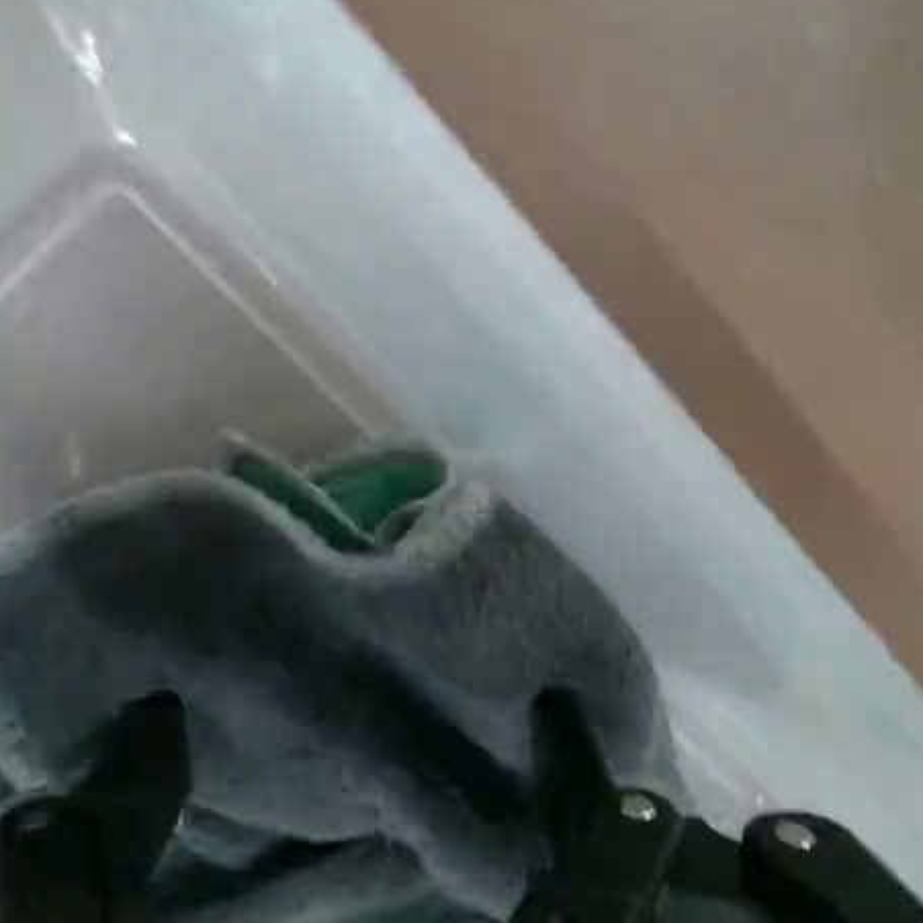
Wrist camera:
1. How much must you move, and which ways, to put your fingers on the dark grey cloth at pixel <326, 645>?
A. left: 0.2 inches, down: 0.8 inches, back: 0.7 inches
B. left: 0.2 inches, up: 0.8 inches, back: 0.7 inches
B
